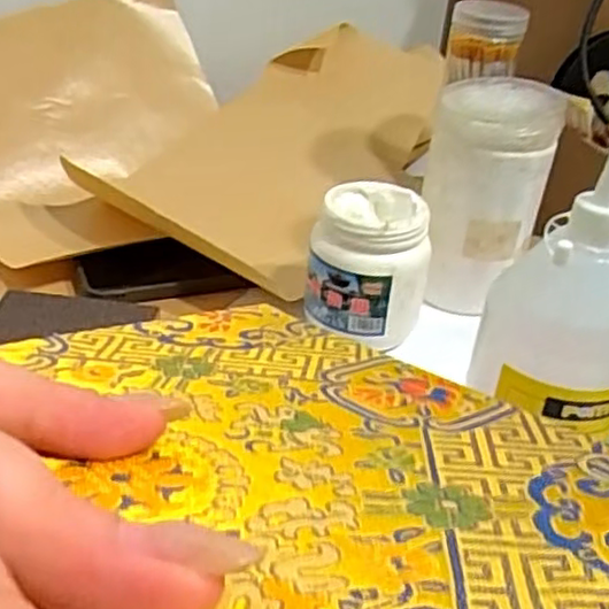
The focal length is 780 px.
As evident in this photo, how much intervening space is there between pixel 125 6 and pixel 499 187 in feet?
1.22

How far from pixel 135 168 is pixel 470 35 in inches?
11.43

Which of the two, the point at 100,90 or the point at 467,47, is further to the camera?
the point at 100,90

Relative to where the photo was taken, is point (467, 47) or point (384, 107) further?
point (384, 107)

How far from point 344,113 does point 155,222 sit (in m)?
0.24

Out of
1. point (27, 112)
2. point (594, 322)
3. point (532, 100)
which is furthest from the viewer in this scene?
point (27, 112)

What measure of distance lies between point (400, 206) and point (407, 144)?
0.21 m

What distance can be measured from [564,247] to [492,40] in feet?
0.99

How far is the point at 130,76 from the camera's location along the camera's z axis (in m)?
0.67

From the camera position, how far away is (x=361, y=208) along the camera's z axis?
1.698 ft

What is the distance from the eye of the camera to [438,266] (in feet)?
1.80

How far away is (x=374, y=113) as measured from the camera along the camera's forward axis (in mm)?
702

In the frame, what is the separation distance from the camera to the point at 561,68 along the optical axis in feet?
2.13

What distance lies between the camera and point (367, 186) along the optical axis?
1.674 feet

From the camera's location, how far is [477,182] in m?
0.51

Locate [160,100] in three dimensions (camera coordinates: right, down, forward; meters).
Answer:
(-0.124, -0.175, 0.676)

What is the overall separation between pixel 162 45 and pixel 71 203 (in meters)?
0.19

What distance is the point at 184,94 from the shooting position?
2.255ft

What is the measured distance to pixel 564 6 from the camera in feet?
2.10

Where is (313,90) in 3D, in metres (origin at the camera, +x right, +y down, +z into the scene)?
(0.008, -0.195, 0.712)

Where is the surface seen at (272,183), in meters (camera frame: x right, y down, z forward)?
(-0.028, -0.107, 0.687)

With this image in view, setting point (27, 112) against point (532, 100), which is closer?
point (532, 100)

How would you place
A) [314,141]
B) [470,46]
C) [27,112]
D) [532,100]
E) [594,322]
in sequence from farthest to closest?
1. [314,141]
2. [27,112]
3. [470,46]
4. [532,100]
5. [594,322]
